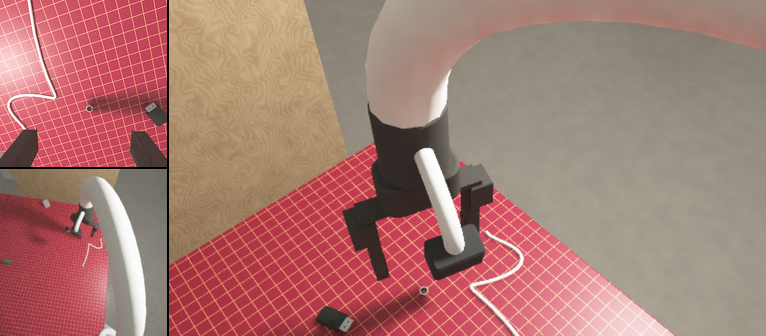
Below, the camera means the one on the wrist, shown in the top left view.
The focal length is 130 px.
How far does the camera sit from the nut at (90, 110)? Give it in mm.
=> 193 millimetres.
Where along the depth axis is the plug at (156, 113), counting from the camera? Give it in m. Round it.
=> 0.19 metres.
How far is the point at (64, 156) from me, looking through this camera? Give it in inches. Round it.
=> 9 inches.
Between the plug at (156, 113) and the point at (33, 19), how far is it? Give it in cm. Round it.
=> 21 centimetres.
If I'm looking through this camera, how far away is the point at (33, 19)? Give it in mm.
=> 165 millimetres.
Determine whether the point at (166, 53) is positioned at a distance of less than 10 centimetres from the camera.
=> No.
